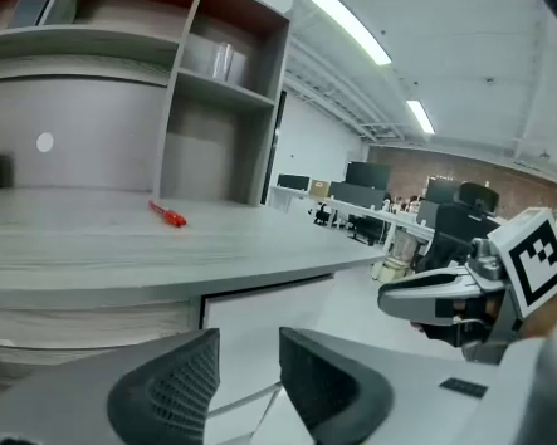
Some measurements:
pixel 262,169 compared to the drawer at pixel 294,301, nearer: The drawer at pixel 294,301.
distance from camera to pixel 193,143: 469 mm.
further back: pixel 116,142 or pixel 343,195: Pixel 343,195.
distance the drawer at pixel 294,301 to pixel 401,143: 5573 mm.
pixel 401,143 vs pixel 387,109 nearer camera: Pixel 387,109.
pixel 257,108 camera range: 479 mm.
